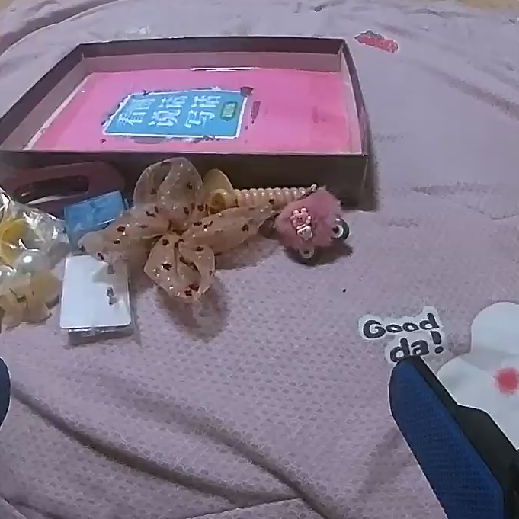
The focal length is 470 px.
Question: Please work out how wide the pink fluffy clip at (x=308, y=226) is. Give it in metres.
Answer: 0.041

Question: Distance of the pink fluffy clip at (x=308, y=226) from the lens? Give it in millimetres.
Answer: 271

